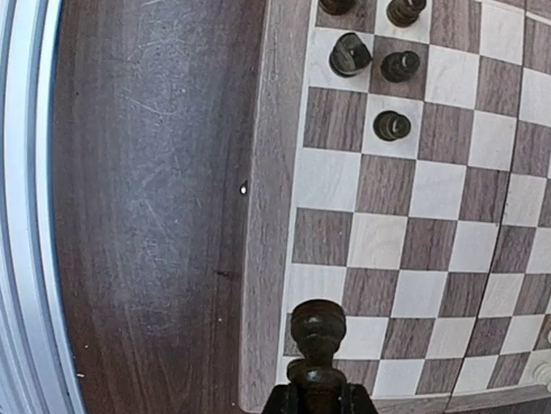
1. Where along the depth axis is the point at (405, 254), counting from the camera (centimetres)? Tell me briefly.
The point at (405, 254) has a depth from the camera of 19.8 centimetres.
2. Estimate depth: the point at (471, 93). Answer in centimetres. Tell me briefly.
The depth of the point at (471, 93) is 17.6 centimetres.
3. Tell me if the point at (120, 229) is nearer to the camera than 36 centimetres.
yes
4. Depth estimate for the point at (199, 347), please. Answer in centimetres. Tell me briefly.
From the viewpoint of this photo, the point at (199, 347) is 24.5 centimetres away.
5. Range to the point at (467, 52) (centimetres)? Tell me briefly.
The z-distance from the camera to the point at (467, 52) is 17.1 centimetres.
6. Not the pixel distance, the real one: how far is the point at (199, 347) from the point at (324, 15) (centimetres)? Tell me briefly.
The 3D distance between the point at (199, 347) and the point at (324, 15) comes to 21.7 centimetres.
